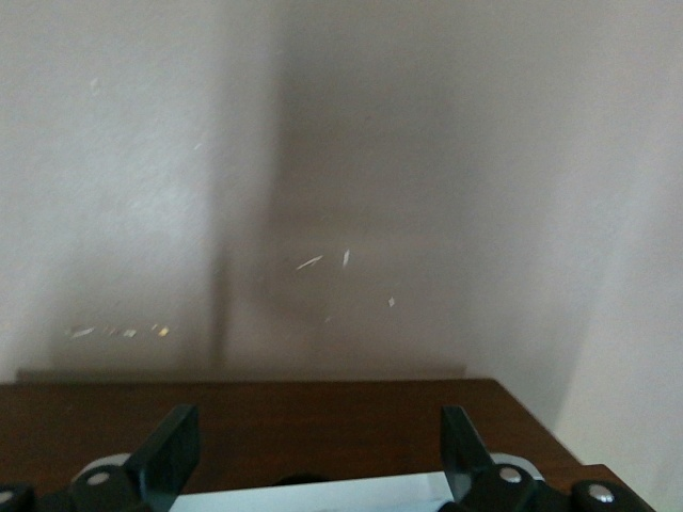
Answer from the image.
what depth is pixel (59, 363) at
248mm
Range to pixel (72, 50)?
206mm
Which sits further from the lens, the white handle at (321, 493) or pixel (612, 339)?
pixel (612, 339)
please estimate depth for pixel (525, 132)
278mm
